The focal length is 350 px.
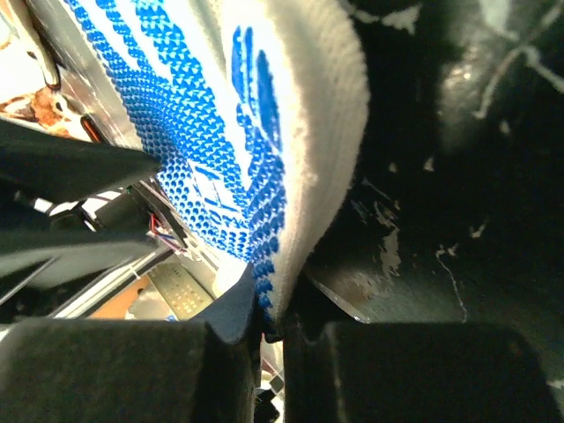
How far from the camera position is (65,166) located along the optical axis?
146 millimetres

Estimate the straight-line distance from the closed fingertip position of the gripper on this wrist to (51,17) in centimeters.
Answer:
21.7

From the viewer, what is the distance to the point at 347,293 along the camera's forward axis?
12.6 cm

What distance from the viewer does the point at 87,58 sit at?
0.709ft

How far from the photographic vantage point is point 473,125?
0.155 feet

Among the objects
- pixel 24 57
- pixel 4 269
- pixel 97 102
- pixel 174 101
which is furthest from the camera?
pixel 24 57

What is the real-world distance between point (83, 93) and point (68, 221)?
161mm

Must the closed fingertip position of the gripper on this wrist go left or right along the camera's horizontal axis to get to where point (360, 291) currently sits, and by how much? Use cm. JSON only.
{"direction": "right", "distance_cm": 2.9}

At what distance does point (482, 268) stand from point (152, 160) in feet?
0.437

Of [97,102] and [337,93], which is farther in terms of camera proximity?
[97,102]

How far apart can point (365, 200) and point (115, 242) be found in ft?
0.313

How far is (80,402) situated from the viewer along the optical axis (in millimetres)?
28

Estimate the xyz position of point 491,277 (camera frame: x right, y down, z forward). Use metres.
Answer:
(0.039, 0.011, 0.063)

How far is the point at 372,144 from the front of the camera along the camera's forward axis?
0.066m

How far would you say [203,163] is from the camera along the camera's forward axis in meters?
0.117

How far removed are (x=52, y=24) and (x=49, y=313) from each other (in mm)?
196

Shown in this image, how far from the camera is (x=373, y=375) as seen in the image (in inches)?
1.18

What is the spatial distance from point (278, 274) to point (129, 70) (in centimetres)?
8.4

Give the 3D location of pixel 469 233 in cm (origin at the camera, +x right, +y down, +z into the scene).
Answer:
(3.3, 0.3, 6.0)

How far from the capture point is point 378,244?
3.43 inches

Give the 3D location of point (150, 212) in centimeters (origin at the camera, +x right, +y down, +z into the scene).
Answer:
(-17.3, -0.3, 45.1)

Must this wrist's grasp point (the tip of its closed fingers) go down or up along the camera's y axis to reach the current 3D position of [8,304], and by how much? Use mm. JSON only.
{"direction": "down", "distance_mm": 20}

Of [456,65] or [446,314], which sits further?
[446,314]

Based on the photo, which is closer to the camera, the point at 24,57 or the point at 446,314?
the point at 446,314

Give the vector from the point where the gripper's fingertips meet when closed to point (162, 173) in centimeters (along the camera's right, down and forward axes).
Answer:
(-5.2, -3.9, 0.7)

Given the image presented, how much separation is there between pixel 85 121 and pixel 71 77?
0.475 ft

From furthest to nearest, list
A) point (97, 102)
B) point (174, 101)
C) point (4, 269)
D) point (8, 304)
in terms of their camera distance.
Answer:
point (97, 102) > point (8, 304) > point (4, 269) > point (174, 101)
